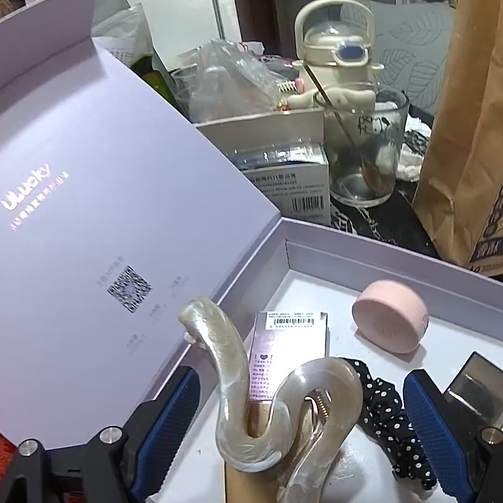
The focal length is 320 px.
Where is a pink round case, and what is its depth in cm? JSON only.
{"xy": [390, 317], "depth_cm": 18.4}
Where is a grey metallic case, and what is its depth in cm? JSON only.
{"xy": [485, 391], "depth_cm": 15.4}
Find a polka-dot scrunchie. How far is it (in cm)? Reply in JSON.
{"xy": [382, 411], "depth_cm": 16.9}
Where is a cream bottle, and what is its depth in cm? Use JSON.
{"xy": [336, 53], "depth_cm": 26.1}
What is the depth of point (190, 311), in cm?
13.3
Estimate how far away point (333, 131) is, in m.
0.256
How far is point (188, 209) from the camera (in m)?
0.178
